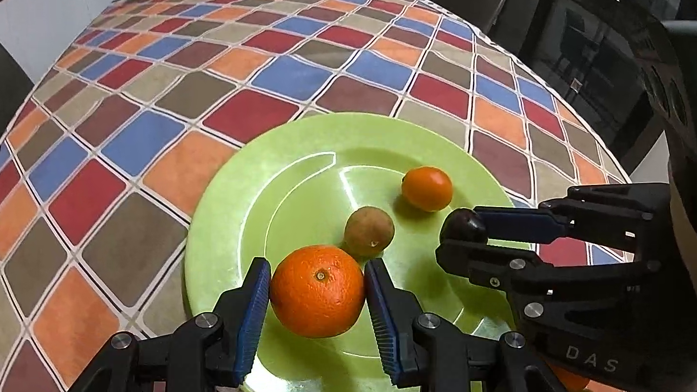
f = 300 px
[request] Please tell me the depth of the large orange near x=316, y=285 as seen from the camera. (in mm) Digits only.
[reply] 105
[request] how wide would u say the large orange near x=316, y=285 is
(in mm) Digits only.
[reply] 37
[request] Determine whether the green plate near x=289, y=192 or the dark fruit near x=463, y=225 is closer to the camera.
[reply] dark fruit
